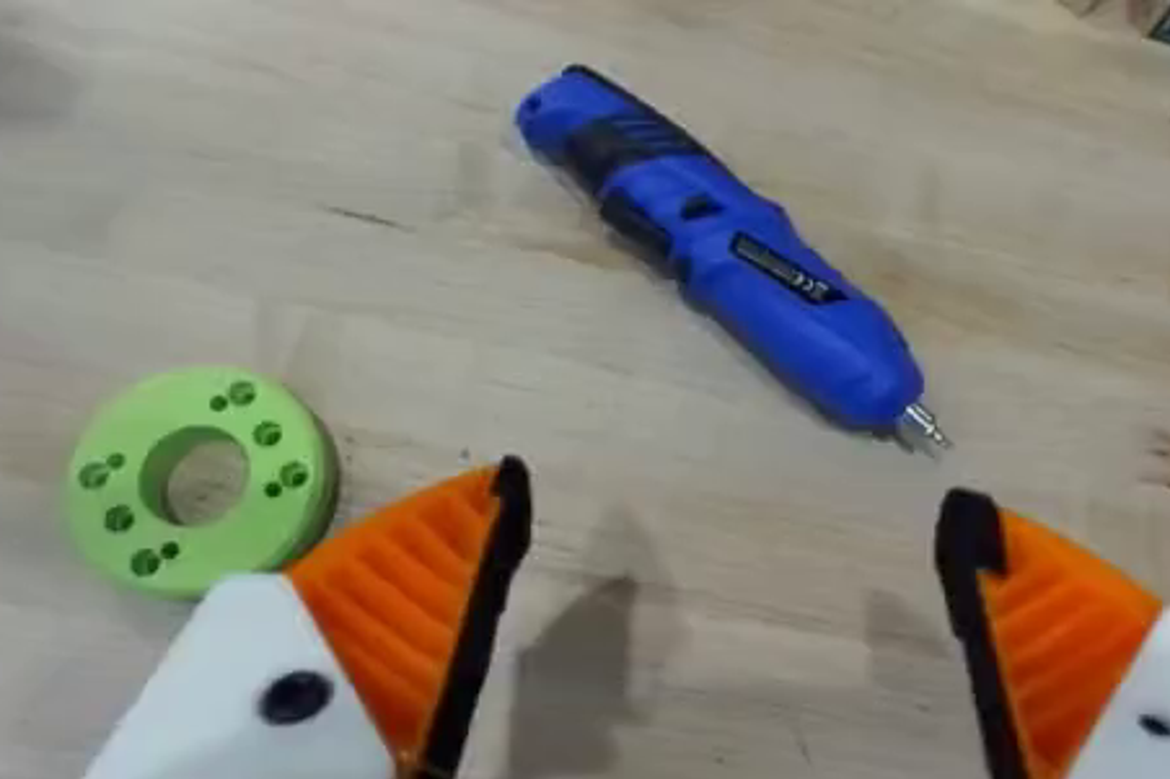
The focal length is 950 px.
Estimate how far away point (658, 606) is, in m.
0.372
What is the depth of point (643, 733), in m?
0.358
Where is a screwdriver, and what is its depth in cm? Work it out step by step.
Position in the image: (720, 247)
Edge pixels: (550, 80), (938, 449)
Apparent size = √((938 − 550)² + (449 − 80)²) = 535 px
Real size ≈ 22.4 cm
Distance = focal length × real size / apparent size = 950 × 22.4 / 535 = 39.8 cm
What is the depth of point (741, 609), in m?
0.375
